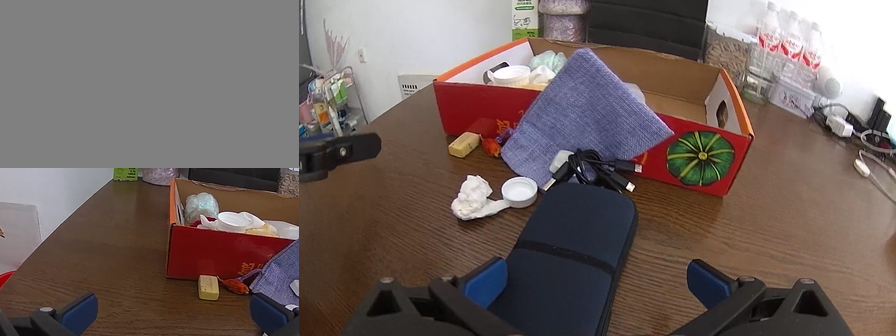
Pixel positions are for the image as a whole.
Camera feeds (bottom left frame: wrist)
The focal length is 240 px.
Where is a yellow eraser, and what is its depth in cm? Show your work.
Location: (209, 287)
Endpoints: (197, 287), (219, 287)
Span in the image = 219 - 197 = 22 px
Physical span ~ 2.4 cm
Depth = focal length * physical span / span in the image = 240 * 2.4 / 22 = 26.2 cm
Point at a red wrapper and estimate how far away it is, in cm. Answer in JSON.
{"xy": [236, 286], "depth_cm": 27.0}
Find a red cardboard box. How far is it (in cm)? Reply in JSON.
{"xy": [209, 252], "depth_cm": 26.5}
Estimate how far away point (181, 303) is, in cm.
25.2
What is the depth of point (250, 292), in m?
0.276
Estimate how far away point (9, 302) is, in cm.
20.6
